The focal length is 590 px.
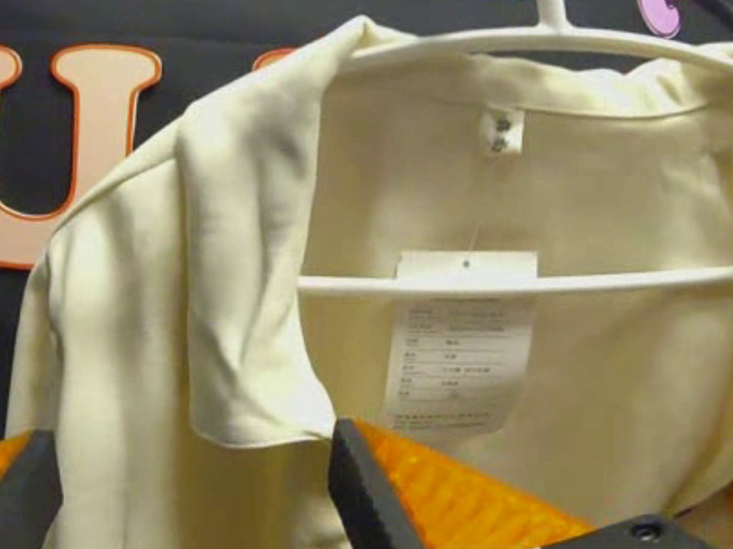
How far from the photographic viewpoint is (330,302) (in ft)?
0.664

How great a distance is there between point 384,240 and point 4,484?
0.147 m

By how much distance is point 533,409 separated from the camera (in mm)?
220

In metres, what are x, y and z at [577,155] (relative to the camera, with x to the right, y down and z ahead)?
(0.081, -0.046, 0.205)

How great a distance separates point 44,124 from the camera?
24.64 inches

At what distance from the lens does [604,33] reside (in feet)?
0.613

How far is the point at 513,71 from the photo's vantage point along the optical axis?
19.7 cm

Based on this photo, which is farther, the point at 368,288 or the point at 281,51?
the point at 281,51

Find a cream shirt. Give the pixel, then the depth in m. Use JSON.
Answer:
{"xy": [622, 199], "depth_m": 0.208}

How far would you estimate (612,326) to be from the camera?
213 mm

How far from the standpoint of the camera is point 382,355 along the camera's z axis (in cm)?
20.8

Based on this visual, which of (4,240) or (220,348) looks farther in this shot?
(4,240)

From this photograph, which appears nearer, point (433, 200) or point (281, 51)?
point (433, 200)

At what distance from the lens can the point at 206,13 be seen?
66.7cm

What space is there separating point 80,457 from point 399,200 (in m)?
0.154

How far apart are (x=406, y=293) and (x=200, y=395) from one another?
79mm

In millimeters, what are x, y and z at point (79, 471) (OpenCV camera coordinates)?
(-96, 86, 182)

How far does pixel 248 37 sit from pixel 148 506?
2.222 feet
